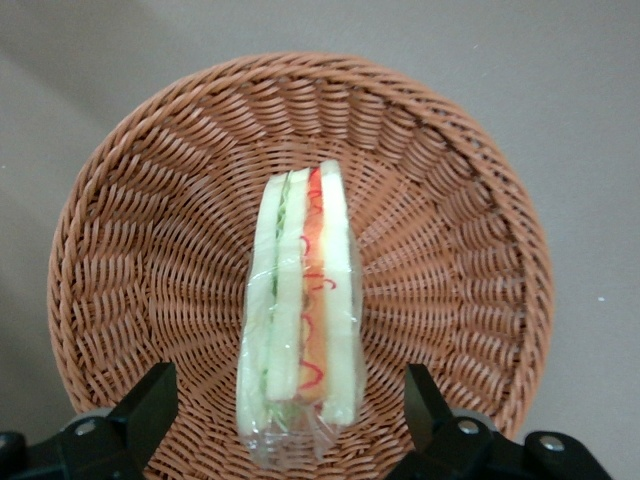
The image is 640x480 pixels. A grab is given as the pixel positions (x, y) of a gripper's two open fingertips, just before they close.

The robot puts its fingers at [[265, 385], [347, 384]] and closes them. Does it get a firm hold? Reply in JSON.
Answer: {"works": false, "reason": "too_narrow"}

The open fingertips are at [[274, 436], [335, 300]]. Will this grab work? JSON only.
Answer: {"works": false, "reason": "slips"}

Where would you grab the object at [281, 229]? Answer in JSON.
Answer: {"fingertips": [[232, 392], [378, 346]]}

